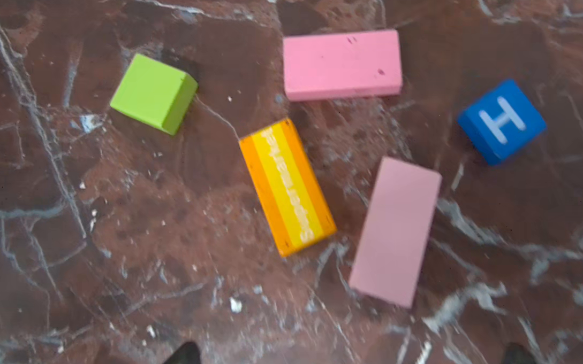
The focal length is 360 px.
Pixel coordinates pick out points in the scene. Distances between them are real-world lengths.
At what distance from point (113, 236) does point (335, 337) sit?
123 mm

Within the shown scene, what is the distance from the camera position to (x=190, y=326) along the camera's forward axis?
194 mm

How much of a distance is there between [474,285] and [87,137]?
217mm

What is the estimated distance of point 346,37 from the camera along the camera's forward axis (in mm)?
182

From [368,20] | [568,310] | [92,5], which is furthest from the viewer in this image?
[92,5]

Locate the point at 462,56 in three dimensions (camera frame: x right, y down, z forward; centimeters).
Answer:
(9.5, -6.5, 18.6)

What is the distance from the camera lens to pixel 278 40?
206mm

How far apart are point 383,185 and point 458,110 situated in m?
0.060

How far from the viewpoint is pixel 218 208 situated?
19.9 centimetres

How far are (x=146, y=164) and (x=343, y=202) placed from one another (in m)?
0.107

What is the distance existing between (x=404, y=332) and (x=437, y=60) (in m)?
0.134

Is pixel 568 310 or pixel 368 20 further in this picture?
pixel 368 20

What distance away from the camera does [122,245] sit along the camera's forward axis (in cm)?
20.5

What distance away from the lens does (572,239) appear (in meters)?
0.164

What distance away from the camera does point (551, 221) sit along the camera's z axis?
167 mm

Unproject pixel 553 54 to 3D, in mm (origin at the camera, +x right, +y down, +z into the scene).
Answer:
(145, -66, 177)

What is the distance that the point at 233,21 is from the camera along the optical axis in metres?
0.212

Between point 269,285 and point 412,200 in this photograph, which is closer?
point 412,200

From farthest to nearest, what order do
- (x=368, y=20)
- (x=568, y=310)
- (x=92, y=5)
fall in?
(x=92, y=5) → (x=368, y=20) → (x=568, y=310)

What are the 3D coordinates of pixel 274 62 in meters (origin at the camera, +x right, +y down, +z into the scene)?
(-0.008, -0.064, 0.204)

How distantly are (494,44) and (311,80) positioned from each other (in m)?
0.106

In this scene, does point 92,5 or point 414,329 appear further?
point 92,5

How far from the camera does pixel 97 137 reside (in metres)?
0.216
